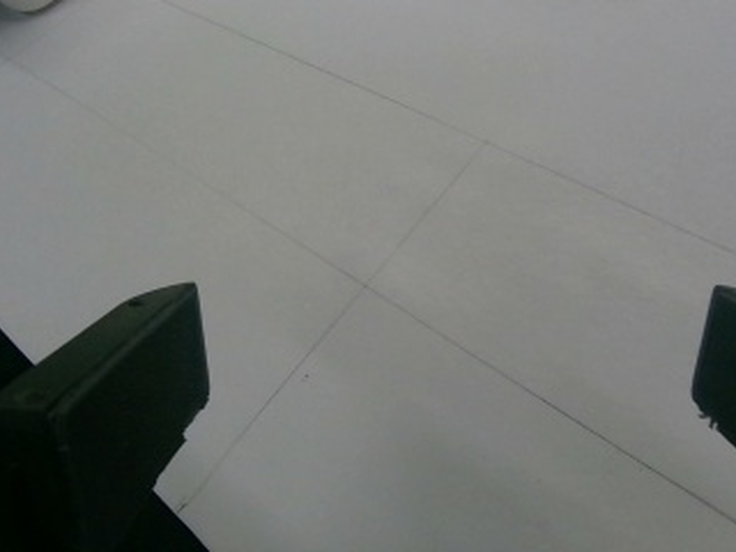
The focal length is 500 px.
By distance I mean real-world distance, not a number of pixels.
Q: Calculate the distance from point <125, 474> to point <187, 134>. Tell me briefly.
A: That's roughly 24.0 centimetres.
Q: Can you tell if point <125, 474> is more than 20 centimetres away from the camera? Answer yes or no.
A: no
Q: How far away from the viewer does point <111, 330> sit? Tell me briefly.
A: Point <111, 330> sits about 7.4 centimetres away.
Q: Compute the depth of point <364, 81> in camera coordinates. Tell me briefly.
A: Depth: 27.2 centimetres.
